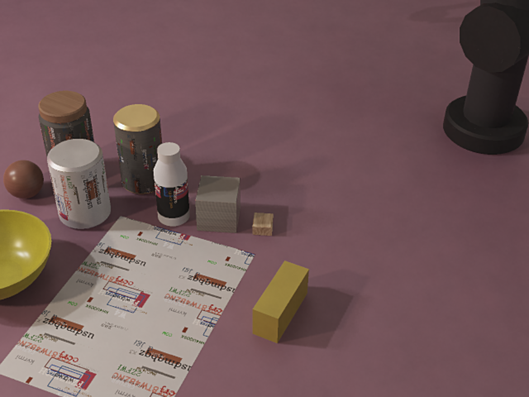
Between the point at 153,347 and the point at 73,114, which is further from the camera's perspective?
the point at 73,114

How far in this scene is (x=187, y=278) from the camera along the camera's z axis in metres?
1.006

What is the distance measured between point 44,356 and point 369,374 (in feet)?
1.265

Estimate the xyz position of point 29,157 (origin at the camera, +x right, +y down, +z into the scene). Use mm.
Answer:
(-373, -65, 1203)

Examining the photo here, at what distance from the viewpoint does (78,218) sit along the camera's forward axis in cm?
105.8

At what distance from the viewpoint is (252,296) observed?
983mm

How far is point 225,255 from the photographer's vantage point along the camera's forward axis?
104.0 centimetres

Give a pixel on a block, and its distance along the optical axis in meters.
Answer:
(263, 224), 1.064 meters

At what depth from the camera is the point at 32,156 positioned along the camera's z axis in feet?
3.952

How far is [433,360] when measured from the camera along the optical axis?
90.9 cm

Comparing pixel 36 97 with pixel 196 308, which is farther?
pixel 36 97

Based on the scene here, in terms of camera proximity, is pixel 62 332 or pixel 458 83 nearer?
pixel 62 332

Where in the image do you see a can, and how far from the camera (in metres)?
(79, 183), 1.019 metres

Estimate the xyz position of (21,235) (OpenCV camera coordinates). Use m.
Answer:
(-0.330, 0.050, 1.029)

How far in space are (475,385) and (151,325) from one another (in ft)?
1.295

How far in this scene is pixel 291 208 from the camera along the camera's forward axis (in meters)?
1.119

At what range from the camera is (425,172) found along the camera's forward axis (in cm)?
118.9

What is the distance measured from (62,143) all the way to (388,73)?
65.2cm

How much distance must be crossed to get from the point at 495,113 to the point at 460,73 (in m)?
0.240
